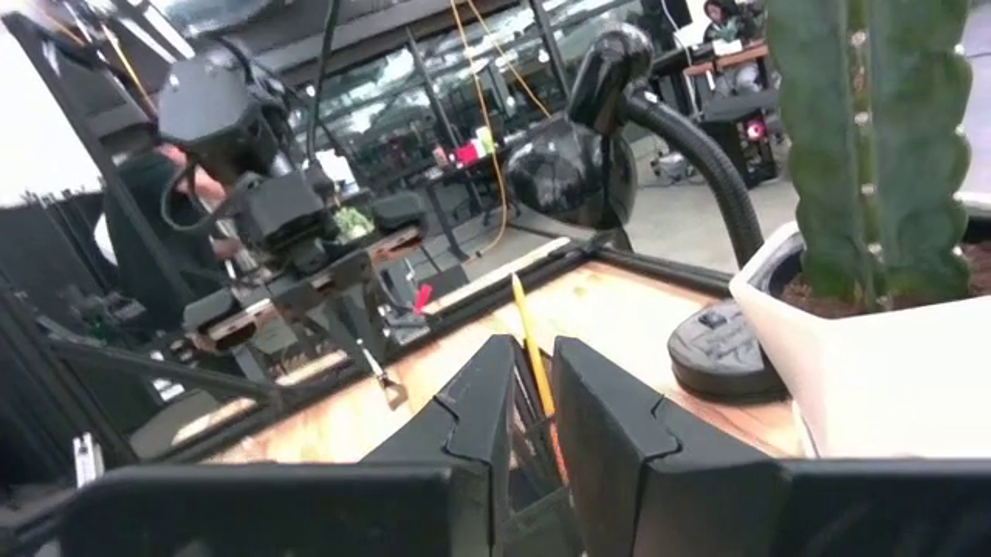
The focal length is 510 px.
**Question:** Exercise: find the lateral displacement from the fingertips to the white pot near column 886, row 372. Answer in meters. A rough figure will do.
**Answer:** 0.16 meters to the right

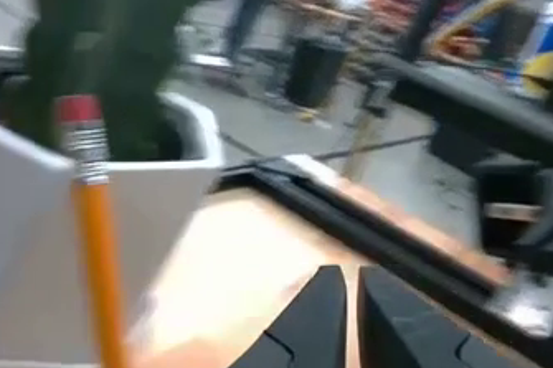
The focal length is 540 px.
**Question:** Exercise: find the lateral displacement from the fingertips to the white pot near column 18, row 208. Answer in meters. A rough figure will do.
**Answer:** 0.12 meters to the left

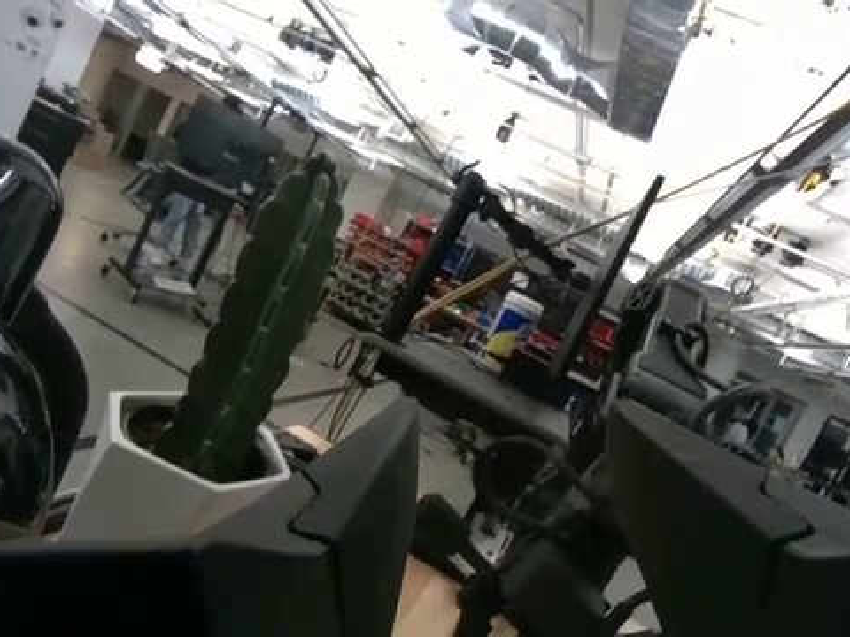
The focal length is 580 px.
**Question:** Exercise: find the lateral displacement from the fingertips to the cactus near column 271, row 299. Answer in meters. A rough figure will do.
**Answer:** 0.14 meters to the left

